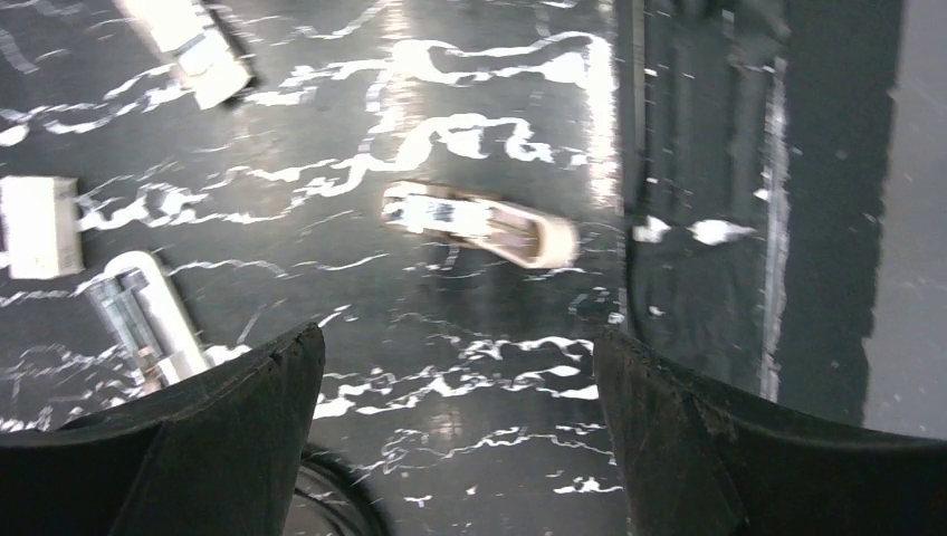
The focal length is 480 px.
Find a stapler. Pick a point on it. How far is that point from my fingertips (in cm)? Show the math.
Where the fingertips would meet: pixel (456, 330), depth ≈ 14.9 cm
Stapler: pixel (480, 220), depth ≈ 24.0 cm
Ahead = object depth - fingertip depth = 24.0 - 14.9 = 9.1 cm
Right of the fingertips ≈ 1.0 cm
Down from the fingertips ≈ -4.3 cm
Distance = √(ahead² + right² + down²) = √(9.1² + 1.0² + (-4.3)²) = 10.1 cm
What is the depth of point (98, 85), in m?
0.26
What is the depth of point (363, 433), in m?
0.30
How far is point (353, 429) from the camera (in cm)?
30.0
